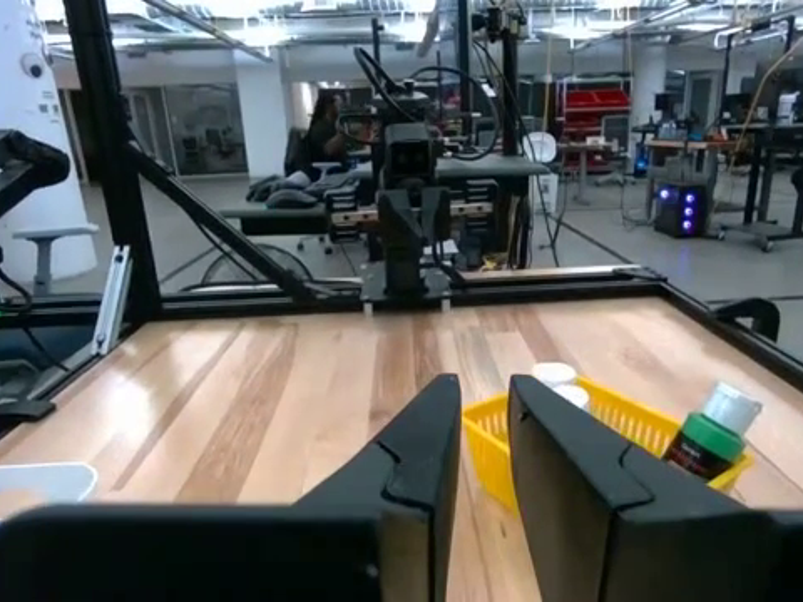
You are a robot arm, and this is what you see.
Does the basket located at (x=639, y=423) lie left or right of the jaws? right
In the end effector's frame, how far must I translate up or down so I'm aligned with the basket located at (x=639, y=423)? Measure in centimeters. 15 centimeters down
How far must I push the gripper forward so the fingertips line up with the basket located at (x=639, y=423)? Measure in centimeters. about 23 centimeters
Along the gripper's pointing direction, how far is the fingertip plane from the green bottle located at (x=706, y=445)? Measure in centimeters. about 16 centimeters
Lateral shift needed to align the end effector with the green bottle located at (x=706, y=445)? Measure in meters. 0.14 meters right
